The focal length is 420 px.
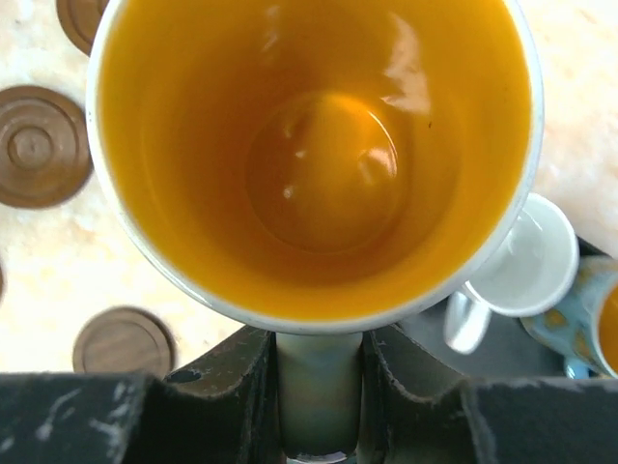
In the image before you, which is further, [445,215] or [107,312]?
[107,312]

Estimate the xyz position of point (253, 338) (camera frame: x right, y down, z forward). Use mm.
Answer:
(-12, 24, 94)

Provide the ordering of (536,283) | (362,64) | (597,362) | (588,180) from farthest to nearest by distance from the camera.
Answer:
(588,180) > (536,283) > (597,362) > (362,64)

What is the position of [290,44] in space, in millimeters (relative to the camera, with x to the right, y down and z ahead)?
(-5, -52, 117)

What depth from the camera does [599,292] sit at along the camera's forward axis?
0.271 meters

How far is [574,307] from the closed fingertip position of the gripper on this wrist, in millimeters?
235

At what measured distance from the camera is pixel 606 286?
26.9 centimetres

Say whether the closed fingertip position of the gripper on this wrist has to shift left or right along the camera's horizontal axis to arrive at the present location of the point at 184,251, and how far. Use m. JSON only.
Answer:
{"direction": "left", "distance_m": 0.030}

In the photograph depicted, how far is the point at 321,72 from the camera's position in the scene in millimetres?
128

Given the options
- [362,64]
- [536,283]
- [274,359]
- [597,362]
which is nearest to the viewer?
[274,359]

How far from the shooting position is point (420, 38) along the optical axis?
101mm

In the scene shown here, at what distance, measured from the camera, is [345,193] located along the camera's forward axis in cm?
13.7

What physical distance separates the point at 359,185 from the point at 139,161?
71mm

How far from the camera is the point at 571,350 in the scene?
0.297m

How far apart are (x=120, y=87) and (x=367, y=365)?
0.071 metres

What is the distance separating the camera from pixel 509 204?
0.074 m

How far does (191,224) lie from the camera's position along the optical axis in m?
0.097

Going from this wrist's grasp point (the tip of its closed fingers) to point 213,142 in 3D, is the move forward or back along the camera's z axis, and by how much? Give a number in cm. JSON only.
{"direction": "back", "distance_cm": 3.0}

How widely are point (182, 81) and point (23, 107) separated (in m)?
0.370

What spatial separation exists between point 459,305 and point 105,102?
308 millimetres

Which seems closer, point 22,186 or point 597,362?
point 597,362

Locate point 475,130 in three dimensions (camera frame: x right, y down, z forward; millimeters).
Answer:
(39, -24, 95)

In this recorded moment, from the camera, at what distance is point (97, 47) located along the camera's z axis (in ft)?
0.259

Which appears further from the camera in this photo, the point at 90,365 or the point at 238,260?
the point at 90,365

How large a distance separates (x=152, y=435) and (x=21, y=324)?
0.445 metres

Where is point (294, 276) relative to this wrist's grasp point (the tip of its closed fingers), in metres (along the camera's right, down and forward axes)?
(-0.009, -0.010, -0.042)
